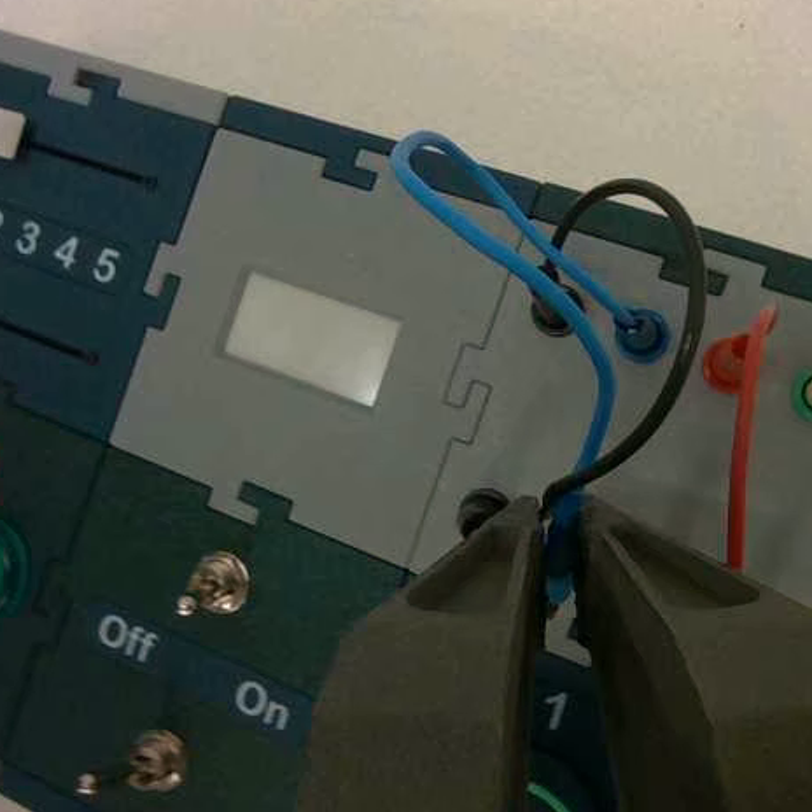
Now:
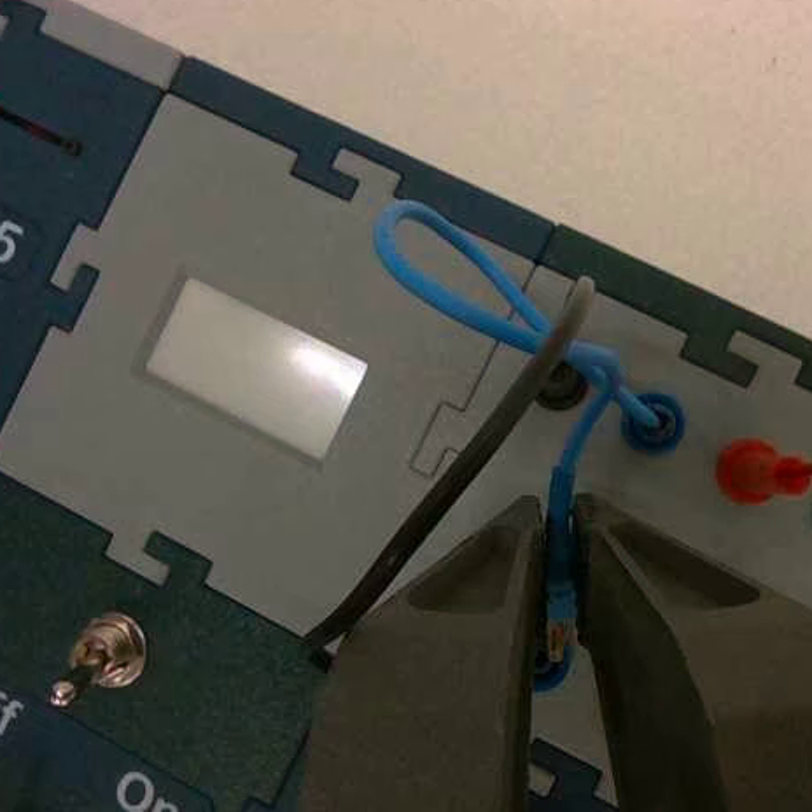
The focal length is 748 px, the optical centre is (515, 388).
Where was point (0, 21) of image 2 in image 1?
[87, 93]
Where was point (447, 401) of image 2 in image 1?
[468, 342]
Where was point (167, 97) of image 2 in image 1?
[219, 131]
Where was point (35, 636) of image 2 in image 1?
[161, 578]
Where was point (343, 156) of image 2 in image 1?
[363, 155]
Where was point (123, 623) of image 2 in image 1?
[227, 559]
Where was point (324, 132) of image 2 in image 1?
[346, 138]
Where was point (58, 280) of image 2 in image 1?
[150, 290]
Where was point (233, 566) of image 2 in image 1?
[315, 504]
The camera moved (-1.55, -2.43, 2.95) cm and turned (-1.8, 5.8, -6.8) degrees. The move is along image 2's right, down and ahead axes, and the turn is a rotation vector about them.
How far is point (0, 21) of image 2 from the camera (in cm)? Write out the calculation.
Same point in image 1: (87, 93)
Lens distortion: small
With the camera's turn undone = (87, 93) rotated by (1.8, -5.8, 6.8) degrees = (16, -12)
Shift in y = -12 - 21 = -33 px
Pixels from centre = -12 - 388 = -400 px
Depth = (focal length * move down - pixels from centre * move ahead) / shift = (748 * (-2.43) - (-400) * 2.95) / (-33) = (-1817.64 - (-1180)) / (-33) = -637.64 / (-33) = 19.3 cm
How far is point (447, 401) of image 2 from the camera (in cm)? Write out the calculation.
Same point in image 1: (468, 342)
Lens distortion: small
With the camera's turn undone = (468, 342) rotated by (1.8, -5.8, 6.8) degrees = (398, 308)
Shift in y = 308 - 401 = -93 px
Pixels from centre = 308 - 388 = -80 px
Depth = (focal length * move down - pixels from centre * move ahead) / shift = (748 * (-2.43) - (-80) * 2.95) / (-93) = (-1817.64 - (-236)) / (-93) = -1581.64 / (-93) = 17.0 cm
